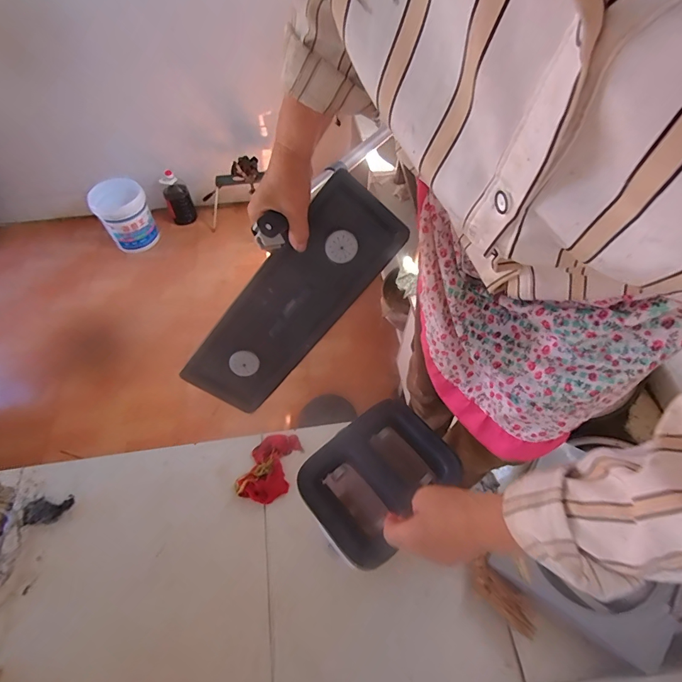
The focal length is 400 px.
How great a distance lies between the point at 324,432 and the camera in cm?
104.4

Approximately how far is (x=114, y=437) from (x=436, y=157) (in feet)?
6.427

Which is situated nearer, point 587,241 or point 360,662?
point 587,241

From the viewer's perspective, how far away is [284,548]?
914 mm

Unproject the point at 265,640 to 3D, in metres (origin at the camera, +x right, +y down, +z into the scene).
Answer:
(-0.155, 0.617, 0.825)

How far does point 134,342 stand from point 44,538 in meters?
1.231

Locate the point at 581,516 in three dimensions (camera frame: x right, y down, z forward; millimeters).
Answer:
(171, 124, 284)

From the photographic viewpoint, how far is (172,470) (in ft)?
3.256

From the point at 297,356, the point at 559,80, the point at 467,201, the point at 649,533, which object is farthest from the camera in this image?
the point at 297,356

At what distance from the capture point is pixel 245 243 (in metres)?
2.254

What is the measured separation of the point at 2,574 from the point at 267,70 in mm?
1753

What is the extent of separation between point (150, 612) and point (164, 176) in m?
2.021

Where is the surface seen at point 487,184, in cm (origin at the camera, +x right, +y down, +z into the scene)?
(7.2, -7.7, 19.8)

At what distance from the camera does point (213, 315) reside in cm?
214.5

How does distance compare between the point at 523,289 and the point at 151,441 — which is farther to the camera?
the point at 151,441

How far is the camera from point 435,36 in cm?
17.7

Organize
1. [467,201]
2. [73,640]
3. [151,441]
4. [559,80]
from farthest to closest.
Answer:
[151,441]
[73,640]
[467,201]
[559,80]

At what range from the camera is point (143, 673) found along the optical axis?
31.34 inches

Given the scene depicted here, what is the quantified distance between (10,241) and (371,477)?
98.32 inches

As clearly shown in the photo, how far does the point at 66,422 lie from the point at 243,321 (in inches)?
68.52

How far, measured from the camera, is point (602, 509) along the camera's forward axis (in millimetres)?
274

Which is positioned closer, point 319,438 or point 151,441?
point 319,438

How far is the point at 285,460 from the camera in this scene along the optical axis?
0.995 metres
